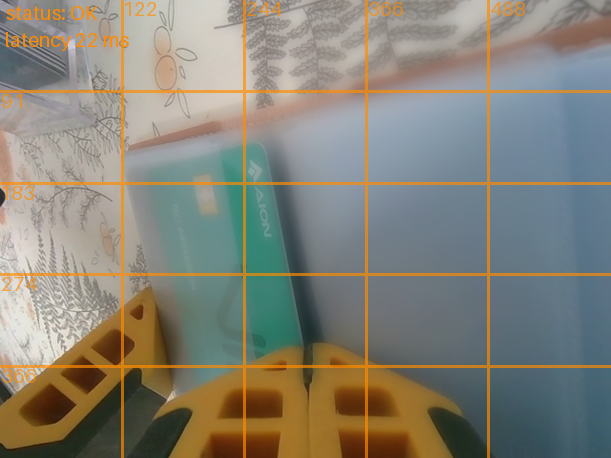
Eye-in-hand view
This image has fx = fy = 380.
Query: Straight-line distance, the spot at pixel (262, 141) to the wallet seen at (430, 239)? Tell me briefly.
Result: 4.7 centimeters or so.
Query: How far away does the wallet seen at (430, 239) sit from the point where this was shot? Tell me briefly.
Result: Roughly 7.1 centimeters.
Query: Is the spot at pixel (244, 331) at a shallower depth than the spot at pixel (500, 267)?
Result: No.
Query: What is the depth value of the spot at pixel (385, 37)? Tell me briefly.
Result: Approximately 7.7 centimeters.
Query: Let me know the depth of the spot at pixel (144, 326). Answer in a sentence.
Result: It's roughly 13.0 centimeters from the lens.
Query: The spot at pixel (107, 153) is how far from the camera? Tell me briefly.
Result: 16.2 centimeters.
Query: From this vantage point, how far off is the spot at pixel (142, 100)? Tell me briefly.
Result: Approximately 13.7 centimeters.
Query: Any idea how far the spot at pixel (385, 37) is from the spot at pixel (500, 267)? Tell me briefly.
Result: Approximately 5.1 centimeters.
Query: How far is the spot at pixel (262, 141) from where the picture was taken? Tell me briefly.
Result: 9.4 centimeters.
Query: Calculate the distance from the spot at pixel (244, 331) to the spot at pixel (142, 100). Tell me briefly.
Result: About 9.3 centimeters.
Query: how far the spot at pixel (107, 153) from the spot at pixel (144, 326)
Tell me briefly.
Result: roughly 8.0 centimeters
